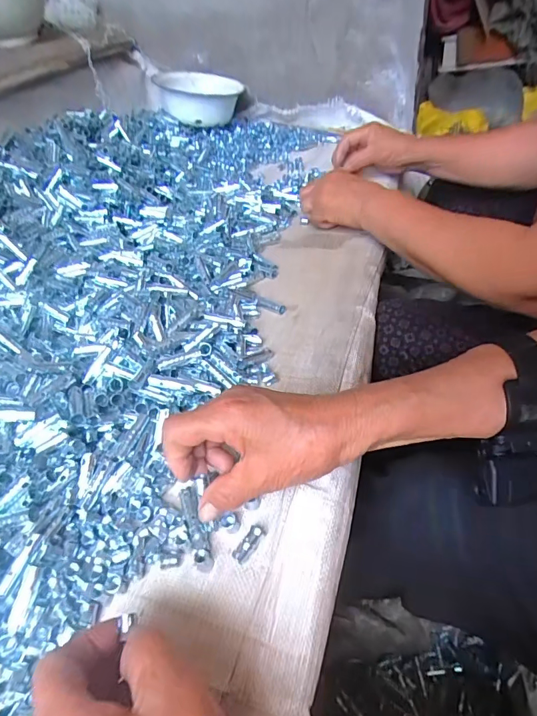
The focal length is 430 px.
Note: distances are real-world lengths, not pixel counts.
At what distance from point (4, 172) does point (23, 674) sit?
2.007ft

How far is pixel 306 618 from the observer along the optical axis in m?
0.254

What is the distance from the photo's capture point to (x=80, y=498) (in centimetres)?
32.4

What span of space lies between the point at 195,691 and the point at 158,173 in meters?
0.737

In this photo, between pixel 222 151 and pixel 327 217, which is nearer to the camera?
pixel 327 217

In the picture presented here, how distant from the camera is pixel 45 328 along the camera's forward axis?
0.489 m

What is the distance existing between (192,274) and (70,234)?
0.223 m

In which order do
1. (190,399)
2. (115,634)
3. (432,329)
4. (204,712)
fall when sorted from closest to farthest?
(204,712) < (115,634) < (190,399) < (432,329)

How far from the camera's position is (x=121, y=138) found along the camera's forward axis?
2.495 ft

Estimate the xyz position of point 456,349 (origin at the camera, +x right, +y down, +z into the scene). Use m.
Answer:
(0.189, -0.009, 0.435)

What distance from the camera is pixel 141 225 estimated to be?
0.637 m

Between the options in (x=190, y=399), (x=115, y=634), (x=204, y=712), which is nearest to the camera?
(x=204, y=712)

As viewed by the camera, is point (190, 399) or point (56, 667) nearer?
point (56, 667)

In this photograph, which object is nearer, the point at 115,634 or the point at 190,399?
the point at 115,634

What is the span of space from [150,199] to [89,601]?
0.557m

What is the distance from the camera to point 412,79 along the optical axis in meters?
0.800

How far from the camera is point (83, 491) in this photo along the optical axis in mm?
327

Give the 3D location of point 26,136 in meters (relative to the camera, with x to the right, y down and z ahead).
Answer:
(-0.375, -0.343, 0.668)

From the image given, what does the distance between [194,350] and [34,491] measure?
16.5 cm

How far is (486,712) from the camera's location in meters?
0.491

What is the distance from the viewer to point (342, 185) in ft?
1.795

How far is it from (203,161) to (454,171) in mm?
428

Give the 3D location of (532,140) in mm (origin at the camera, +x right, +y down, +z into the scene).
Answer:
(373, -308, 610)
